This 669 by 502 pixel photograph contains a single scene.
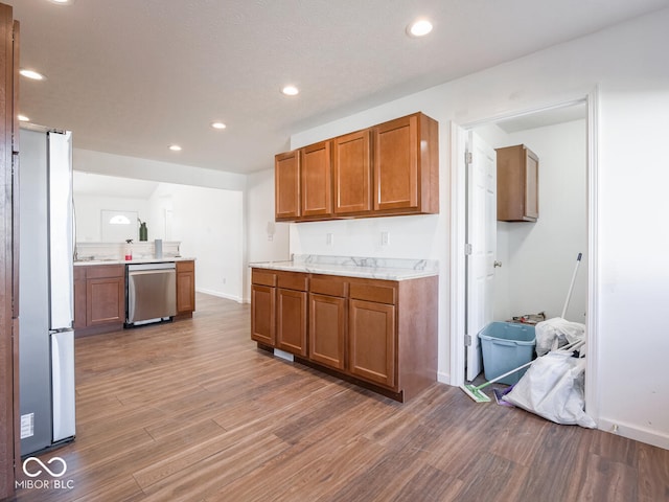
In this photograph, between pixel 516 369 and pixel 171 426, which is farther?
pixel 516 369

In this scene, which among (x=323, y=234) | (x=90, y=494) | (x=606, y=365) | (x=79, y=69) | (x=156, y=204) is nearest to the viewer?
(x=90, y=494)

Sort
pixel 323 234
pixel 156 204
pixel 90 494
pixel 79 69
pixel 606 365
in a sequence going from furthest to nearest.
pixel 156 204 → pixel 323 234 → pixel 79 69 → pixel 606 365 → pixel 90 494

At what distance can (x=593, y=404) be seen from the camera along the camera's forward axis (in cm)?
212

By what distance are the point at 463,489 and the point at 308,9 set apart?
2547mm

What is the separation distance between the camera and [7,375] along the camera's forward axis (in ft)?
4.73

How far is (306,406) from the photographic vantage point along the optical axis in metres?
2.44

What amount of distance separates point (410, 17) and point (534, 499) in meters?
2.49

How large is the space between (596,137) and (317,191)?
7.04 ft

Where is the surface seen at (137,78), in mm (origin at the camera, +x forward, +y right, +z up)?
(2666, -1526, 1331)

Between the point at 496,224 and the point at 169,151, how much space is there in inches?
169

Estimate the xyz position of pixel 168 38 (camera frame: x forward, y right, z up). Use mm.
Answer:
(2127, -1023, 1314)

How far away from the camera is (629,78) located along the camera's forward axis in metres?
1.99

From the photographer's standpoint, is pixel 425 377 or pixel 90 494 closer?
pixel 90 494

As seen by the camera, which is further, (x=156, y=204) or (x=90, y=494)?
(x=156, y=204)

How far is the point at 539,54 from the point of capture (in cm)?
230

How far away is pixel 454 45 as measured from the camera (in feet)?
7.22

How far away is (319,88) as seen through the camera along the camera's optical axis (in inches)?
111

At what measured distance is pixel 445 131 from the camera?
2.78 meters

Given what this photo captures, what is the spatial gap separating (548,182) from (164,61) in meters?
3.85

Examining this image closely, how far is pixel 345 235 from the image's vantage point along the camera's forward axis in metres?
3.50

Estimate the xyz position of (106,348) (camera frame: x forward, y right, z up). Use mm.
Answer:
(3773, -2503, -1071)

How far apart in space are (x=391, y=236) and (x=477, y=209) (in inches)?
29.7
